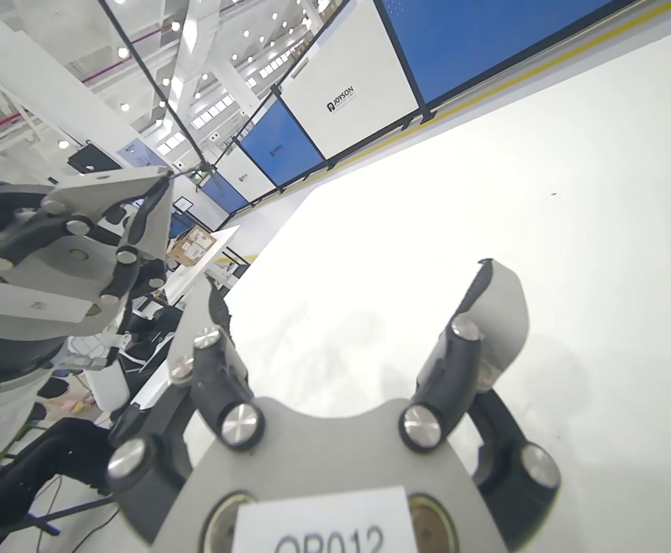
Query: distance from the spot at pixel <420, 196> to the spot at pixel <210, 93> in m? Number only.
Result: 6.507
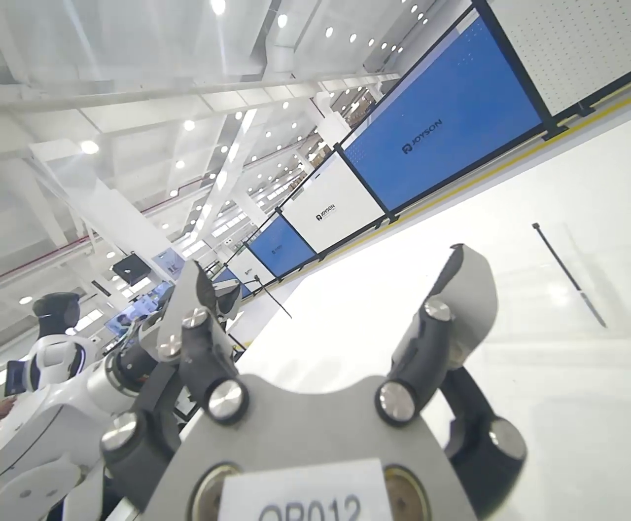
Query: distance from the spot at pixel <401, 239> to the spot at pixel <380, 31> in m? Number only.
Result: 7.779
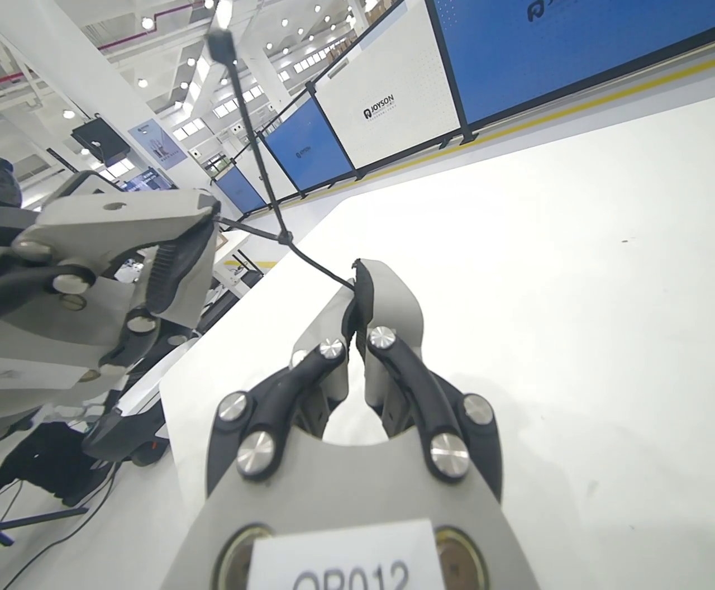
Query: distance from the spot at pixel <413, 121> to the spot at pixel <632, 319> in m? Number only.
Result: 2.576
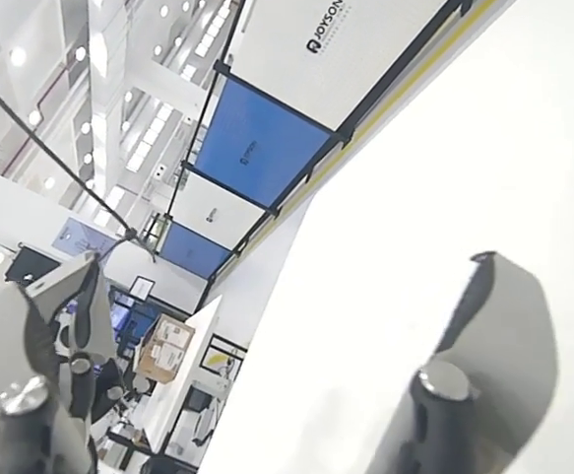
Query: distance from the spot at pixel <236, 183> to the spot at pixel <19, 224> in m? Number only.
Result: 2.217
